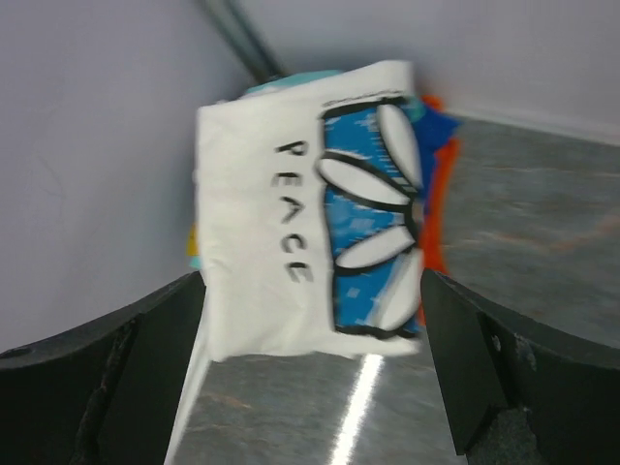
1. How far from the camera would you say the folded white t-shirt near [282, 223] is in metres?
I'd say 0.365 m.
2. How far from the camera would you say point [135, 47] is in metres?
I'd say 0.327 m.
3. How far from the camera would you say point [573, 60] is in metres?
I'd say 0.287 m.
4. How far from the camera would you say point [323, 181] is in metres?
I'd say 0.360 m.
